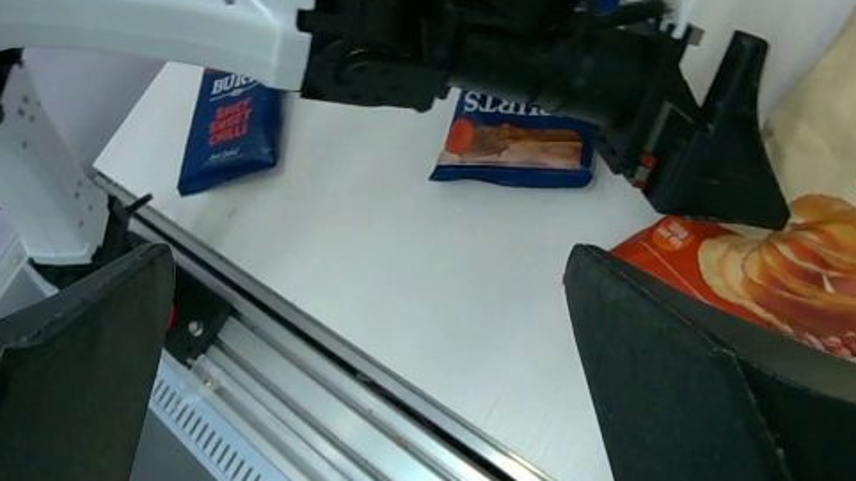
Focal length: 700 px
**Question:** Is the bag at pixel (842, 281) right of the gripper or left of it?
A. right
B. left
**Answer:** A.

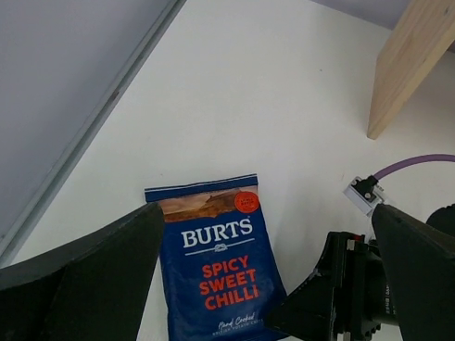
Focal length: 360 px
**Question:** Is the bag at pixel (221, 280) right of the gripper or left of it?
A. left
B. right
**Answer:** A.

